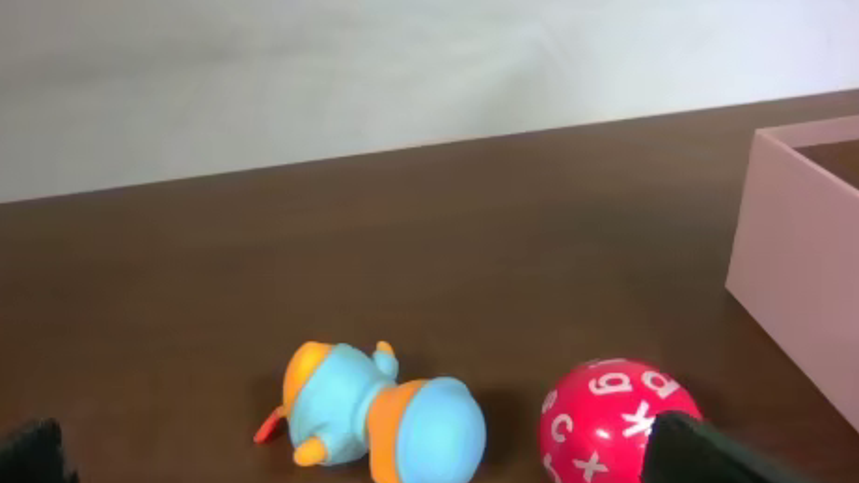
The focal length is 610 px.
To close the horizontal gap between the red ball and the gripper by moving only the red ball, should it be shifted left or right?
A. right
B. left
B
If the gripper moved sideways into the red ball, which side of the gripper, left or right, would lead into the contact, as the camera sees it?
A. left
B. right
B
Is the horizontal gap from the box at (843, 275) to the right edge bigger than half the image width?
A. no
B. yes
A
